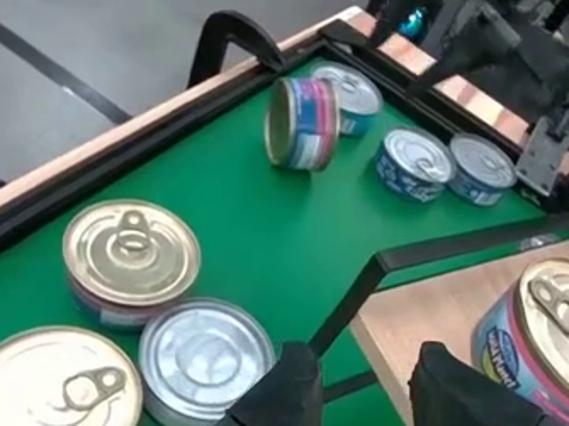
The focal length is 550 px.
Would taping a card over the right half of the image leave the blue-labelled tin at pixel (483, 180) mostly uncovered?
No
Moving the blue-labelled tin at pixel (483, 180) the greatest distance sideways to touch a side border, which border, right or left, would it touch?
Left
